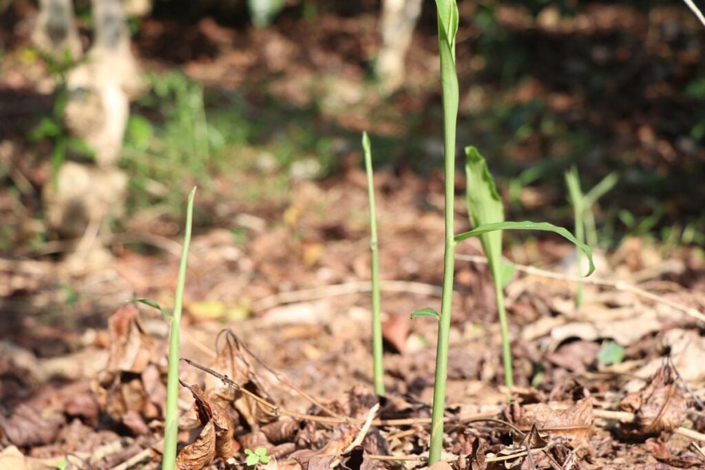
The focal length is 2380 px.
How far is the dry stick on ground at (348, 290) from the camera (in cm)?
322.8
